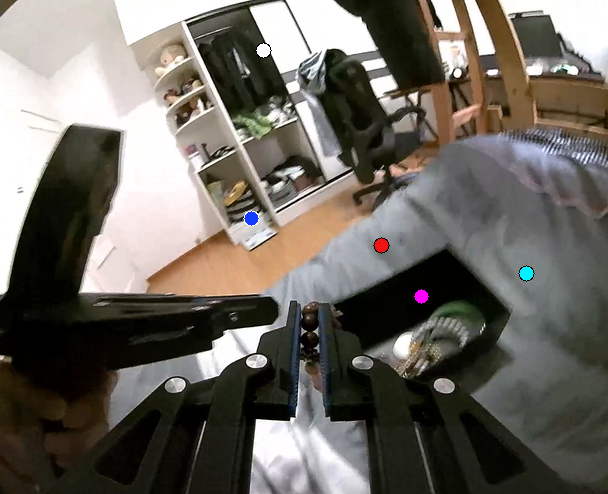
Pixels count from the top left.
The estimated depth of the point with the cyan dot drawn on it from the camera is 0.245 m.
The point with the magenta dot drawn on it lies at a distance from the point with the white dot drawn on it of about 2.239 m.
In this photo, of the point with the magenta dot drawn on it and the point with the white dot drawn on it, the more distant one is the point with the white dot drawn on it.
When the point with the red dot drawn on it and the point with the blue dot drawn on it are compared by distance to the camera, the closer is the point with the red dot drawn on it.
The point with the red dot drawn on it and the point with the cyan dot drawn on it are 0.212 m apart.
